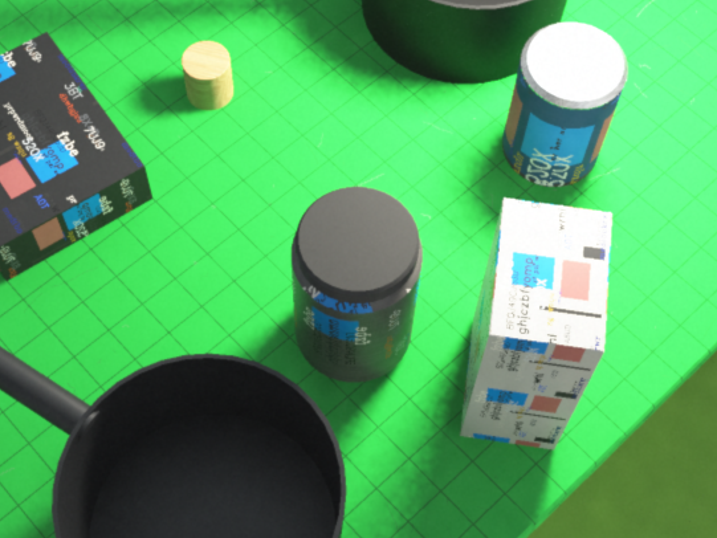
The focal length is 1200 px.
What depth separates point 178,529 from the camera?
776 millimetres

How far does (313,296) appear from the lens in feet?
2.389

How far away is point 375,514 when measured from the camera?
78.8 cm

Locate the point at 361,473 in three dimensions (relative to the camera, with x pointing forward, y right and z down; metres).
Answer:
(0.800, 0.002, 0.136)

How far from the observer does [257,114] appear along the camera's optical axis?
3.051 ft

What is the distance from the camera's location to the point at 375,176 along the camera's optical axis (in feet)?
2.974

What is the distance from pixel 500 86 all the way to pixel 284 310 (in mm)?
257

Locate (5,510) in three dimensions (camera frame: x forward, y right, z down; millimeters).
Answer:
(783, -230, 158)

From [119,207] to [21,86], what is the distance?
11.6cm

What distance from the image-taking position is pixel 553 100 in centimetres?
81.2

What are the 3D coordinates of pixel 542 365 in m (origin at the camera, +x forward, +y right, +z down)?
(0.691, 0.106, 0.055)

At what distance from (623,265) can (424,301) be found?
149 mm

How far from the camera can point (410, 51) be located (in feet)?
3.052

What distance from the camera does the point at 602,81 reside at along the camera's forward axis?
32.14 inches

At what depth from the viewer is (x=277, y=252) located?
87.5cm
